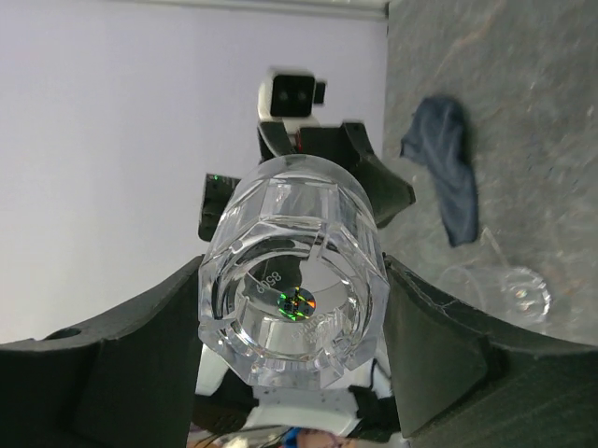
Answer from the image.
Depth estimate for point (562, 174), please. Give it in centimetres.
Somewhere near 37cm.

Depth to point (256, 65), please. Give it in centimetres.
Looks like 77cm.

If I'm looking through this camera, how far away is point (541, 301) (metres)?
Looks like 0.40m.

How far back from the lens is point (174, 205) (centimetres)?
Looks like 80cm.

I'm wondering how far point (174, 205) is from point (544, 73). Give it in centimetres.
My estimate is 69cm.

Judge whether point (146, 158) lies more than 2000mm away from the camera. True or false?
False.

